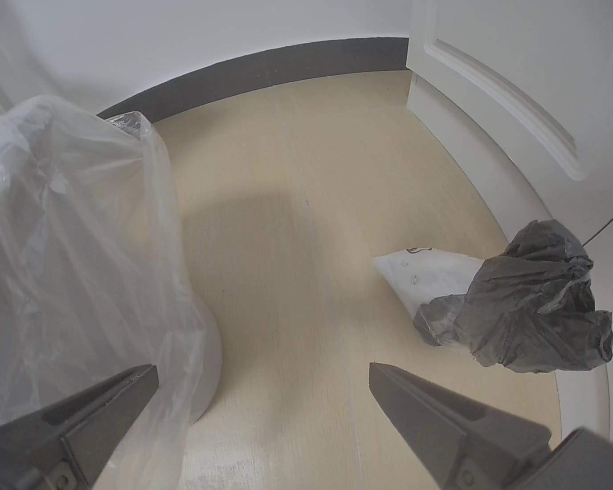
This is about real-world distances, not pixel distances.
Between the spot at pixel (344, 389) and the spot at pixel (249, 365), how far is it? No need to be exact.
100 mm
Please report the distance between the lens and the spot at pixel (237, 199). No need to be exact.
328 mm
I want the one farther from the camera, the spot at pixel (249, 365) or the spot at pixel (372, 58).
the spot at pixel (372, 58)
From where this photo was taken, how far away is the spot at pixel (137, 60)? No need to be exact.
343 mm
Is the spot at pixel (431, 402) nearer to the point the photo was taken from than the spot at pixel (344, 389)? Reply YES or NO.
YES
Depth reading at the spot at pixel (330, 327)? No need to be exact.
237 mm
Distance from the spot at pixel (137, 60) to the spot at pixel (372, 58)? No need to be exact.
559 mm
